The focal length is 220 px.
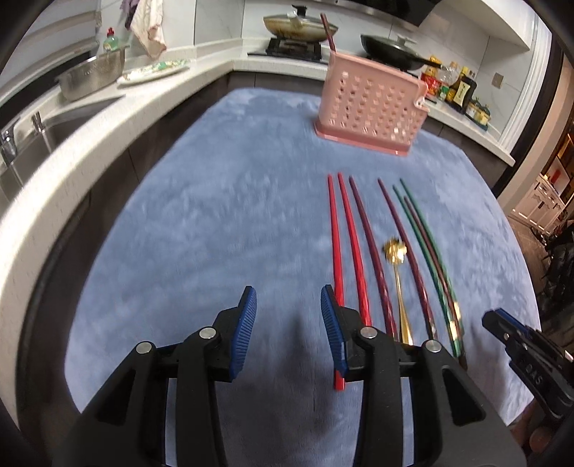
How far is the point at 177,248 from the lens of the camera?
18.9 centimetres

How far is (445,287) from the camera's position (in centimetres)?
19.6

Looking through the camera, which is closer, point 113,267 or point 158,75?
point 113,267

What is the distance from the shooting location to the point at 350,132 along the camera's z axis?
32.6 cm

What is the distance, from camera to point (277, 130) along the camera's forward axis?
335 millimetres

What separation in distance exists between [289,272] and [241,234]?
0.059 meters

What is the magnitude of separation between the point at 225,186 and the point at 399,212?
21.6 centimetres

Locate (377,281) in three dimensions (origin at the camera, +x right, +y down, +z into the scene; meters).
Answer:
(0.086, 0.046, 0.195)

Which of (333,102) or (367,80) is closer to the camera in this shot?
(367,80)

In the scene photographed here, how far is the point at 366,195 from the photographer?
0.266 m

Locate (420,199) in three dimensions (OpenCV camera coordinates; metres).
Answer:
(0.199, -0.050, 0.284)

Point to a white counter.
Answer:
(111, 127)

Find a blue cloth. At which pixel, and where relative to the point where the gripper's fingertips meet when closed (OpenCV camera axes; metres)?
(215, 216), offset (-0.073, -0.052, 0.086)

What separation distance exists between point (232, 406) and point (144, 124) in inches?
14.74

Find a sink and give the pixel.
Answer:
(43, 129)

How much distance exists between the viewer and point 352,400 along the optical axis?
0.130 m

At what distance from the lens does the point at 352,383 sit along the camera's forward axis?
0.455ft

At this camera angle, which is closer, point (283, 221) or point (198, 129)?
point (283, 221)

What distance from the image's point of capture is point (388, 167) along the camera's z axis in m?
0.320

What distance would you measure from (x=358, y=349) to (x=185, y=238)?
0.181m
